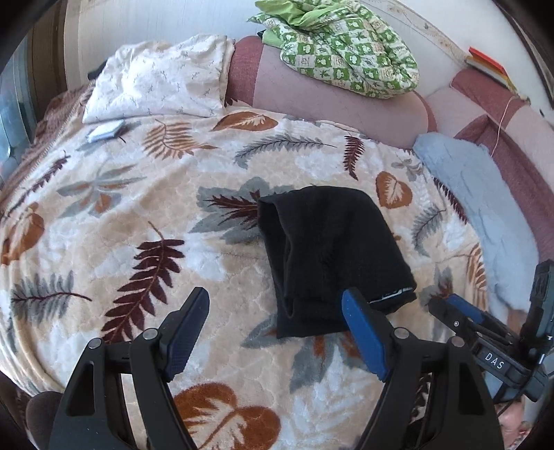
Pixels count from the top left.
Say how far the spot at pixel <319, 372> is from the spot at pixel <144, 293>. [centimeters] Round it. 20 centimeters
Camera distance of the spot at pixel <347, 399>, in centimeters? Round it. 17 centimeters
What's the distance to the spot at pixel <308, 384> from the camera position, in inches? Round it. 7 inches
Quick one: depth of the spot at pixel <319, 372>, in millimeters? 183 millimeters
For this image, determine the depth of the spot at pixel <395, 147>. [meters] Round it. 0.61 meters
